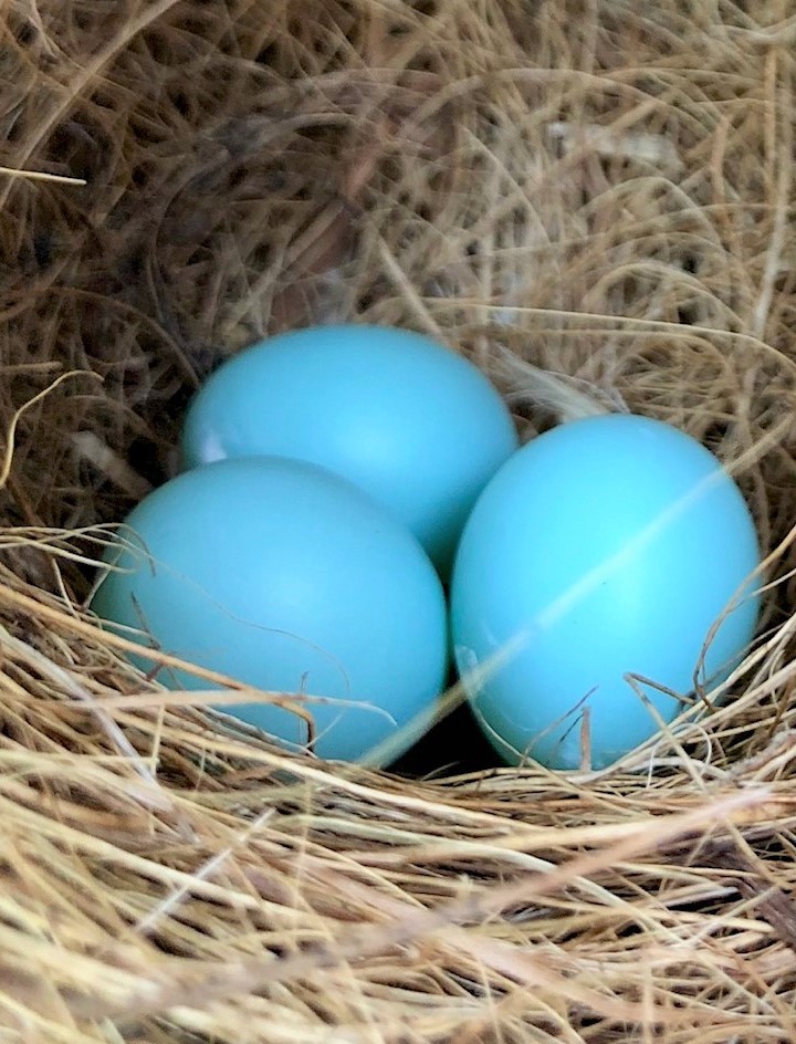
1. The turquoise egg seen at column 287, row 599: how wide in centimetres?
2.0
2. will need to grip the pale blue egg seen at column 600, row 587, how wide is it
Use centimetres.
1.7
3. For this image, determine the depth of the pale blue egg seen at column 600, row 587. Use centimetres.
9.2
